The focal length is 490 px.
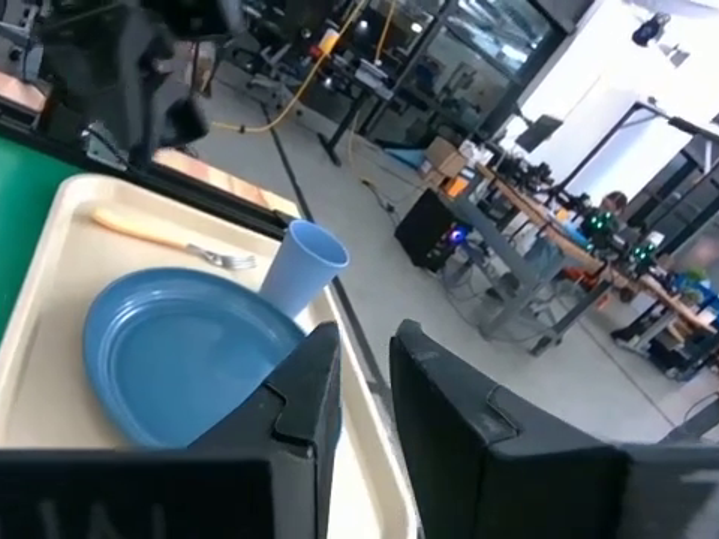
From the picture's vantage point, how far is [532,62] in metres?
4.874

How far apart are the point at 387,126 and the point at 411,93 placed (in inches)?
14.92

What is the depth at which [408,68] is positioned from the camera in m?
4.516

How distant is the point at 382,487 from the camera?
0.457m

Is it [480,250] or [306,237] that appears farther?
[480,250]

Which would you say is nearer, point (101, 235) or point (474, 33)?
point (101, 235)

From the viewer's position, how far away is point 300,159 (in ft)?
12.672

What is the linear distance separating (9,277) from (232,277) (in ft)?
0.794

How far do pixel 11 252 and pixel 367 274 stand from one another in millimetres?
2484

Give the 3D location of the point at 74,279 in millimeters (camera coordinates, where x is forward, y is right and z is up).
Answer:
(435, -264, -9)

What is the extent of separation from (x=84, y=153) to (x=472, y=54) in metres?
4.770

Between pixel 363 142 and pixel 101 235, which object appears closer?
pixel 101 235

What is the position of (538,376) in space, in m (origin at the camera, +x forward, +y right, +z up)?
(3.105, 1.105, -0.663)

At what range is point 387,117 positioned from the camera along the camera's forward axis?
4810 mm

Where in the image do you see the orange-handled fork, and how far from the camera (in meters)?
[159,229], 0.566 meters

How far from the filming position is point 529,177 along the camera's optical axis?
368.3 cm

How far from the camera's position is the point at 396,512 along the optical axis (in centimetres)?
44.2

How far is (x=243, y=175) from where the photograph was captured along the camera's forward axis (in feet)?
9.567
